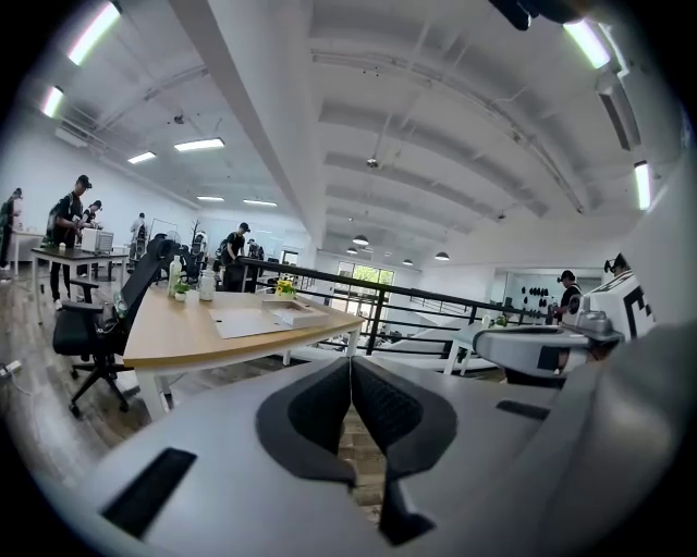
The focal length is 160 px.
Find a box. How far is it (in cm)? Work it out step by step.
Position in the image: (286, 313)
Opposite edges: (271, 314), (326, 314)
Apparent span = 326 - 271 = 55 px
Real span ≈ 29.9 cm
Distance from the camera = focal length · real span / apparent span = 160 · 29.9 / 55 = 87.0 cm
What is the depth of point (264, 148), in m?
1.311
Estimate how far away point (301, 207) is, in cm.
295.7
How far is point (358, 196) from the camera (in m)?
5.026
